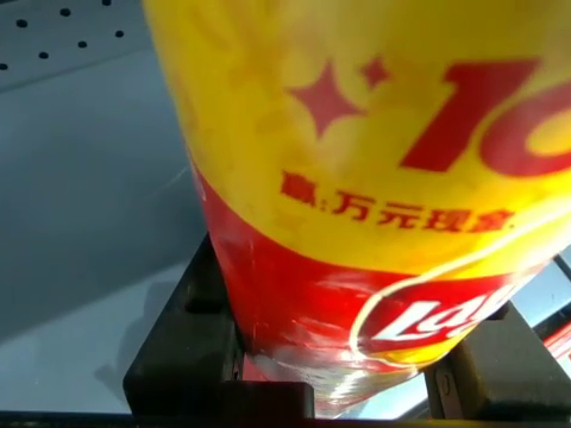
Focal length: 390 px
the spot at (13, 137) depth value: 22.0 cm
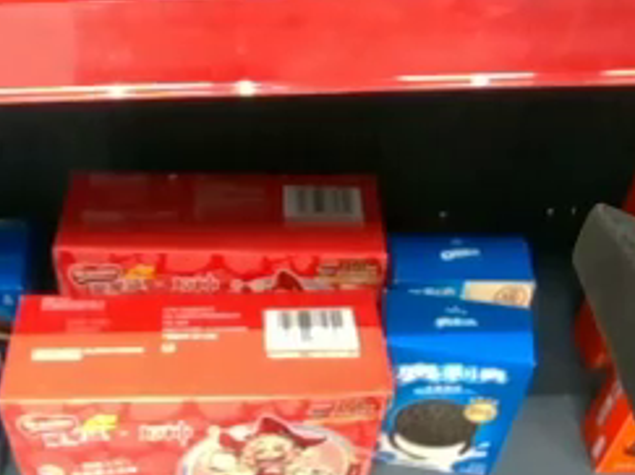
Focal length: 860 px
the spot at (508, 76) depth value: 32.8 cm
